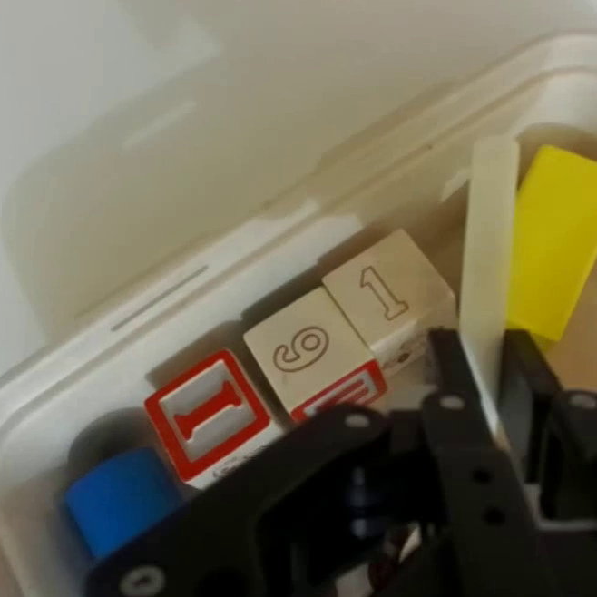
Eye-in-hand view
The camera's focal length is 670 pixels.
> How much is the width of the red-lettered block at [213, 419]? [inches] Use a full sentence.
Measured across, the red-lettered block at [213, 419] comes to 1.2 in.
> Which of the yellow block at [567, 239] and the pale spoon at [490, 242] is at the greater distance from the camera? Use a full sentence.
In this photo, of the yellow block at [567, 239] and the pale spoon at [490, 242], the more distant one is the yellow block.
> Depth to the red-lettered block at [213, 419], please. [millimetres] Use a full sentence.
The depth of the red-lettered block at [213, 419] is 188 mm.
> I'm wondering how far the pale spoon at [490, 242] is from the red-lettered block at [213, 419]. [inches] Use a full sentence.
The segment joining the red-lettered block at [213, 419] and the pale spoon at [490, 242] has a length of 3.6 in.
